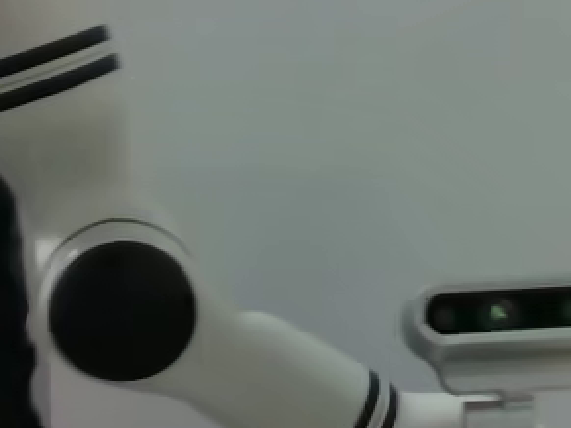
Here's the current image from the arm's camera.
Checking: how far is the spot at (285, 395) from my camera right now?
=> 544 mm
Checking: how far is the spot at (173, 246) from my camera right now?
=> 519 mm
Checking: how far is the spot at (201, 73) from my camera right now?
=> 846 mm
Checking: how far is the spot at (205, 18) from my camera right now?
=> 847 mm
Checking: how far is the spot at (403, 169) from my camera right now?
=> 833 mm
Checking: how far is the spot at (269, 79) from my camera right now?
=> 842 mm
